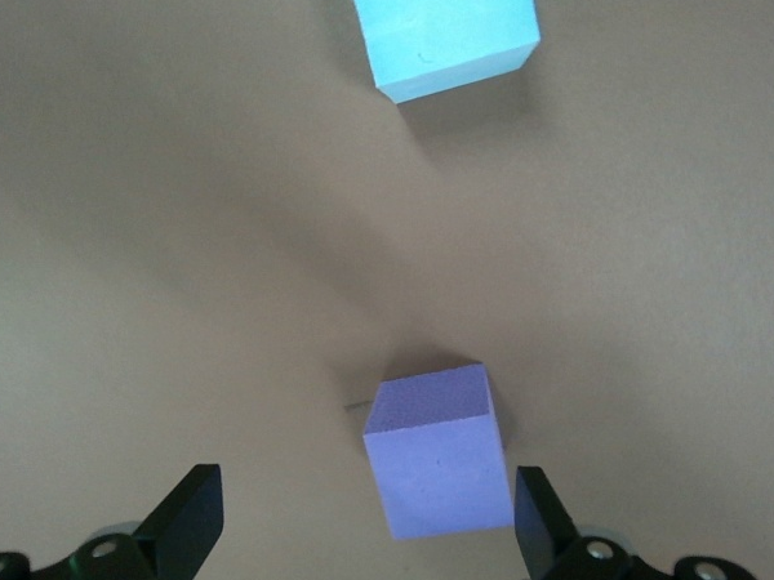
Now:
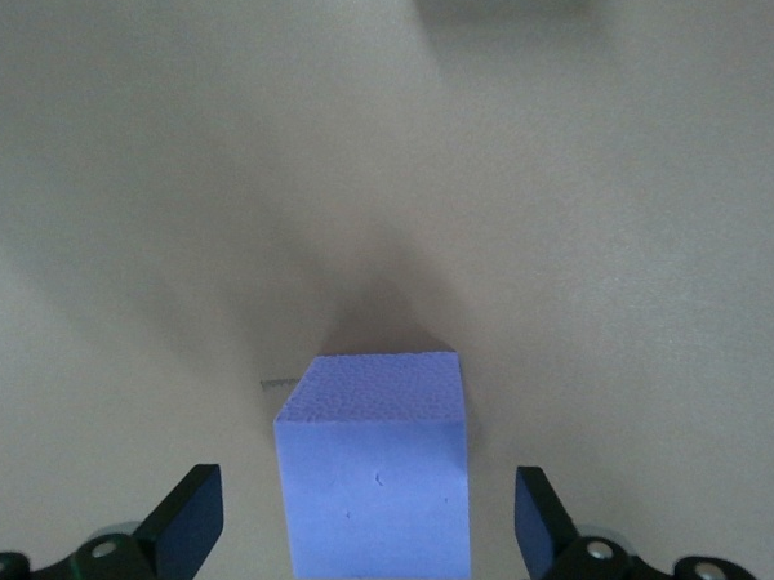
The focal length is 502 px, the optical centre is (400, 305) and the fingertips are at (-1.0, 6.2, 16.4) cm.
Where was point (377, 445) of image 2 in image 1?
[434, 440]
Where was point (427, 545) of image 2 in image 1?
[481, 504]
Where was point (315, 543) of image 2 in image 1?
[403, 513]
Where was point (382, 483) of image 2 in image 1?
[442, 466]
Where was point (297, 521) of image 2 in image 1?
[388, 500]
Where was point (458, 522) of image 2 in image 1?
[500, 485]
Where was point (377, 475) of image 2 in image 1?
[438, 461]
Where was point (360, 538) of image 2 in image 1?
[434, 505]
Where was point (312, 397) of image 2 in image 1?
[385, 414]
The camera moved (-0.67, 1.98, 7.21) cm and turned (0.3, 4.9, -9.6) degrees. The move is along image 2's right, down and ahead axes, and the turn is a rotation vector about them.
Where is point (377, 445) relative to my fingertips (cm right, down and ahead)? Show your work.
Same point in image 1: (434, 440)
Lens distortion: small
Corrected for the turn = (434, 440) rotated by (-0.3, -4.9, 9.6) degrees = (368, 443)
Shift in x = 368 − 377 = -9 px, too small to triangulate
Estimated depth ≈ 14.6 cm
Right of the camera = (x − centre x) × depth ÷ focal length = (377 − 400) × 14.6 ÷ 502 = -0.7 cm
Down from the camera = (y − centre y) × depth ÷ focal length = (445 − 305) × 14.6 ÷ 502 = 4.1 cm
From the fingertips = (right, down, depth) − fingertips = (-0.7, 4.1, 14.6) − (-1.0, 6.2, 16.4) = (0.3, -2.1, -1.8) cm
Is that point where the fingertips would close? no
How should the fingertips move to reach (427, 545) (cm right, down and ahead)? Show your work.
Same point in image 1: (481, 504)
Lens distortion: small
Corrected for the turn = (481, 504) rotated by (-0.3, -4.9, 9.6) degrees = (404, 513)
Shift in y = 513 − 545 = -32 px
Pixels from centre = 513 − 305 = 208 px
Depth = (focal length × move down − pixels from centre × move ahead) ÷ shift = (502 × 1.98 − 208 × 7.21) ÷ (-32) = (993.96 − 1499.68) ÷ (-32) = -505.72 ÷ (-32) = 15.8 cm
Right of the camera = (x − centre x) × depth ÷ focal length = (427 − 400) × 15.8 ÷ 502 = 0.8 cm
Down from the camera = (y − centre y) × depth ÷ focal length = (545 − 305) × 15.8 ÷ 502 = 7.6 cm
From the fingertips = (right, down, depth) − fingertips = (0.8, 7.6, 15.8) − (-1.0, 6.2, 16.4) = (1.8, 1.4, -0.6) cm
Is that point where the fingertips would close? maybe
